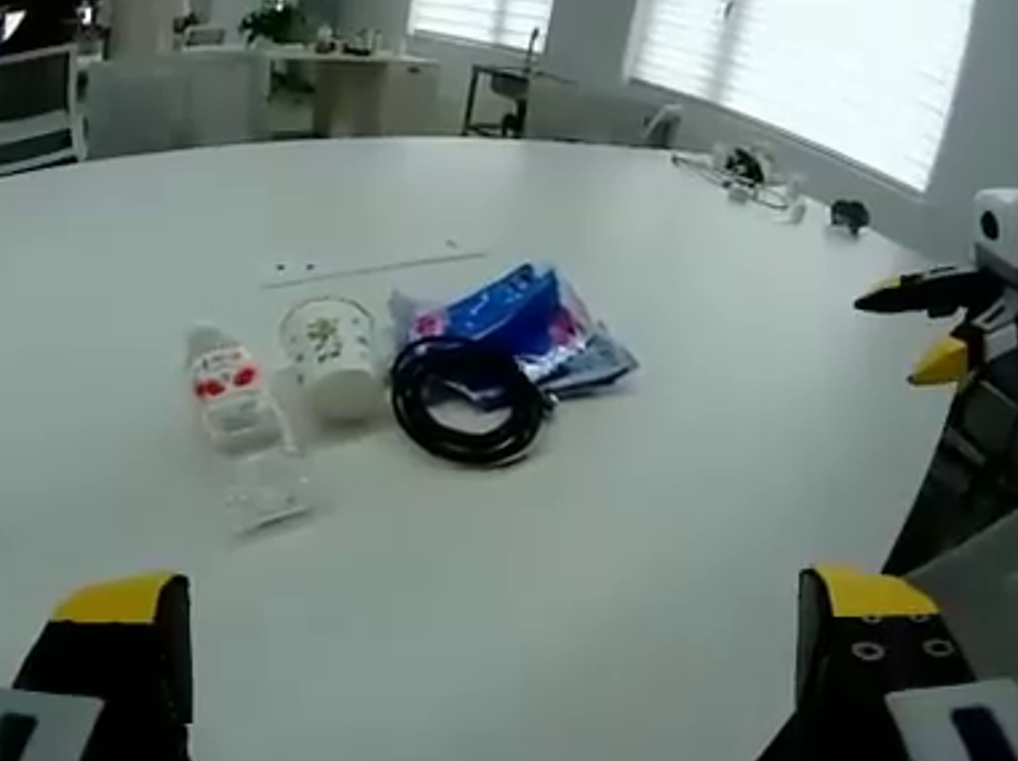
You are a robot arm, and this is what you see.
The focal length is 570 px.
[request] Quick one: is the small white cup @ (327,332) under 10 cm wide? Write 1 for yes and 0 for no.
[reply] 1
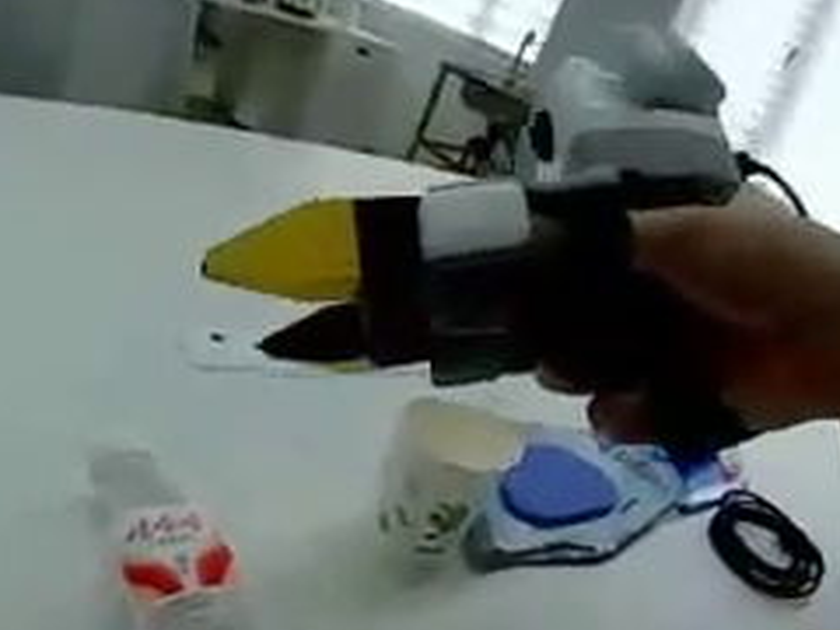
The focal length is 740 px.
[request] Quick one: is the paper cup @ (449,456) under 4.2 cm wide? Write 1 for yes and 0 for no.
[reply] 0
